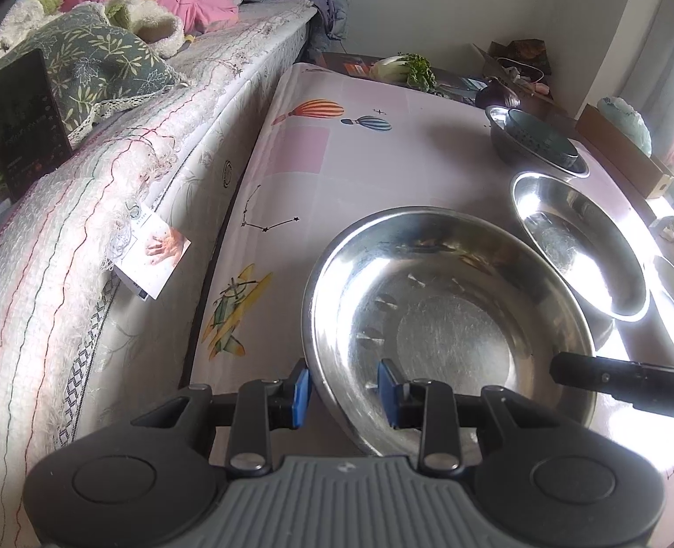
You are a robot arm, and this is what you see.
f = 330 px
Along the viewing direction, how far away is point column 363, row 57? I need it in mm.
It's 755 millimetres away.
Give the depth of point column 145, row 430 relative to the camera. I need it in mm.
Around 63 millimetres.
Can you tell how far point column 396, row 66 is from the camera? I need it in mm.
It's roughly 547 millimetres from the lens.
